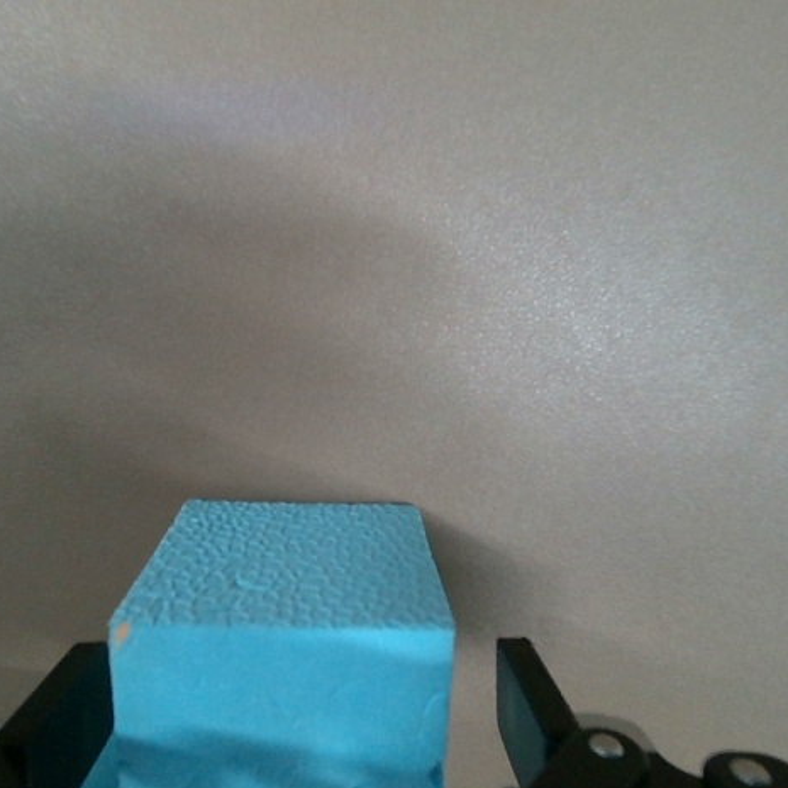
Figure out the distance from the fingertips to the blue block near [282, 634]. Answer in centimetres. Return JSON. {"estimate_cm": 6.0}
